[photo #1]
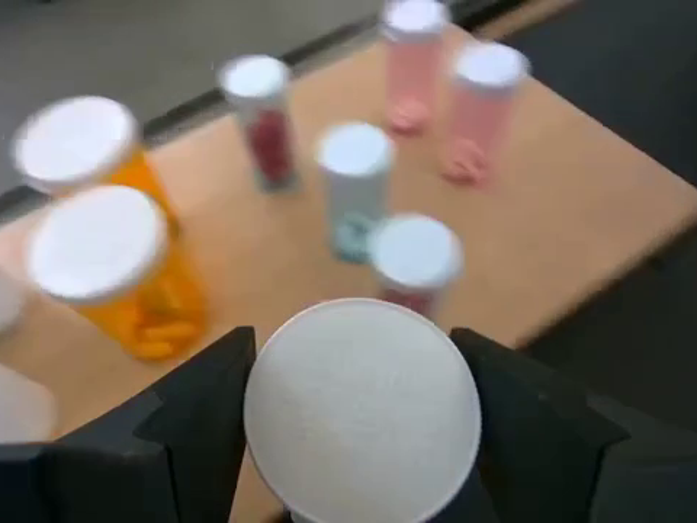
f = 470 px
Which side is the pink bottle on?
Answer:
right
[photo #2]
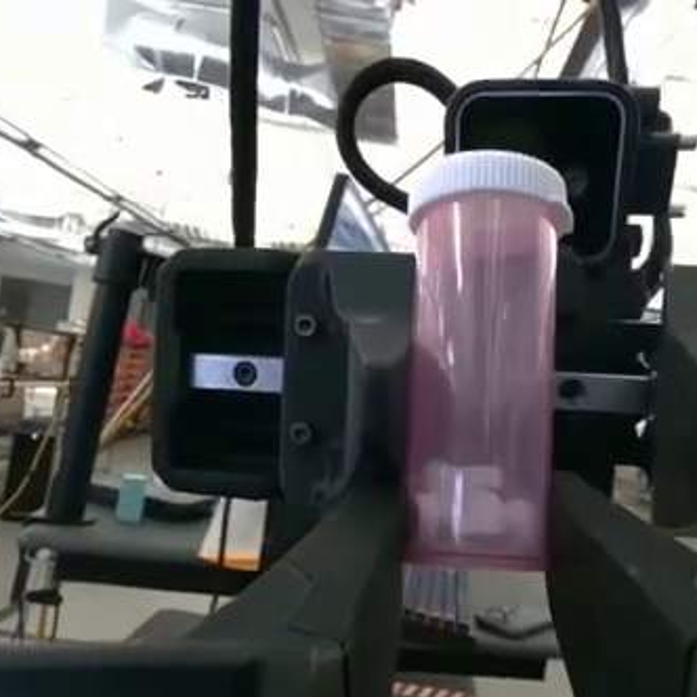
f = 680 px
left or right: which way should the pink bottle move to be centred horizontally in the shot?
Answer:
left
